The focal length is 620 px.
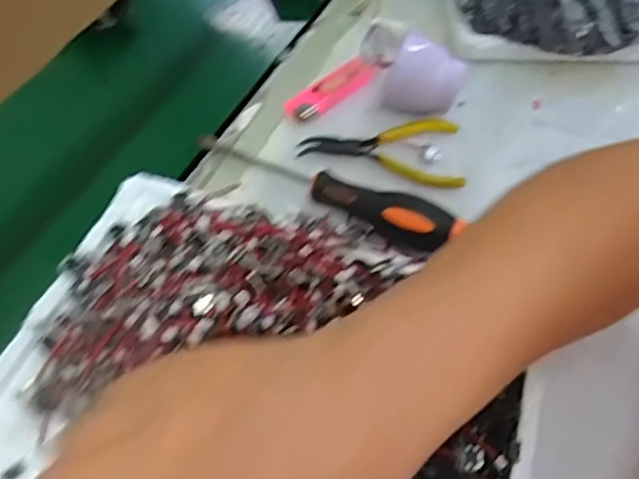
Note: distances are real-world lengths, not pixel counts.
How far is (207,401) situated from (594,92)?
16.66 inches

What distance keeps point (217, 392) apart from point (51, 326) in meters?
0.188

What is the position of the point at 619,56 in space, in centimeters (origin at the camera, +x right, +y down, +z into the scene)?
(24.9, -15.2, 49.8)

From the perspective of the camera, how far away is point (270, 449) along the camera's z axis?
188 mm

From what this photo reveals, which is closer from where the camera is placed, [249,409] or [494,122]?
[249,409]

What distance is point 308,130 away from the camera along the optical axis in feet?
1.480

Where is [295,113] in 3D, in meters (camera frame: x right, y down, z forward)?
(-0.018, -0.094, 0.452)

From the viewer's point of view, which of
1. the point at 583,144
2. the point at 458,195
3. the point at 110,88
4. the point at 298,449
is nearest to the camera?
the point at 298,449

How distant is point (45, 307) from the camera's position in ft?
1.132

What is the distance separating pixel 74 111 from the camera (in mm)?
605

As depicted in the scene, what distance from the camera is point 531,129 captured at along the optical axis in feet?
1.519

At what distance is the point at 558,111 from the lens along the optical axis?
47.3 centimetres

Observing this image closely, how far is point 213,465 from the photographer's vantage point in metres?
0.184

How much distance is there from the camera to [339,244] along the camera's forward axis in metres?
0.367

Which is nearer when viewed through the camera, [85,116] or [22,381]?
[22,381]

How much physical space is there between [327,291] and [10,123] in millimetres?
408

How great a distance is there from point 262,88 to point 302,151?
8.0 cm

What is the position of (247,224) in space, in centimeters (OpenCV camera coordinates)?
(-4.2, -0.9, 35.8)

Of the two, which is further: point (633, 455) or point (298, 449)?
point (633, 455)

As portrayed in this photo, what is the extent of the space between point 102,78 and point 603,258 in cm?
49.9

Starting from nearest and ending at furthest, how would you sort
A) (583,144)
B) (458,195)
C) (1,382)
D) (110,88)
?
1. (1,382)
2. (458,195)
3. (583,144)
4. (110,88)

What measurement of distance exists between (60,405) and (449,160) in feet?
0.947

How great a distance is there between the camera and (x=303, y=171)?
422 millimetres
